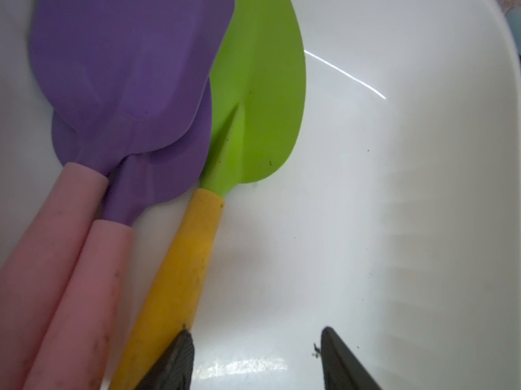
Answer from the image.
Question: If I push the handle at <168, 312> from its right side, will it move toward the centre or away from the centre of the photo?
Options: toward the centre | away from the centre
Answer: away from the centre

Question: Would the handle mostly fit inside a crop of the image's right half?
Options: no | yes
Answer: no

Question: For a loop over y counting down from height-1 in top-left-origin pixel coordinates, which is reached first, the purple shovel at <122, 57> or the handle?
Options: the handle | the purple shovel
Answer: the handle

